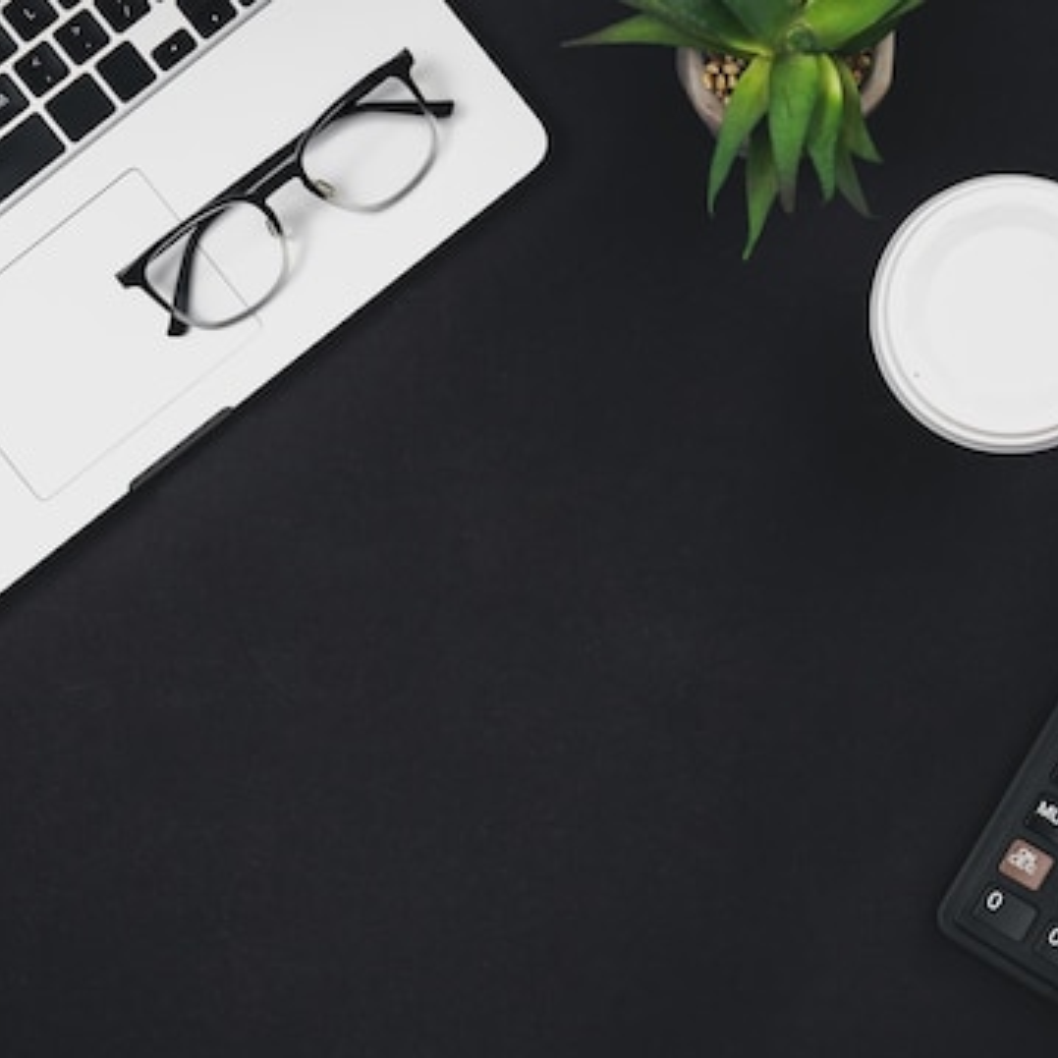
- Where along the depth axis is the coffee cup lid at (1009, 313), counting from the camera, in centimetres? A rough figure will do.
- 99 centimetres.
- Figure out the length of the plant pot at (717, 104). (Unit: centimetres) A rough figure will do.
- 7 centimetres.
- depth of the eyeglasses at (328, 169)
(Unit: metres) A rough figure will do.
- 1.03 metres.
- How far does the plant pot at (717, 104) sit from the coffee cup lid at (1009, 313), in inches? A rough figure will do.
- 5 inches.
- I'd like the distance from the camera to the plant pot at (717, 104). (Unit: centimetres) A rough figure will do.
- 100 centimetres.
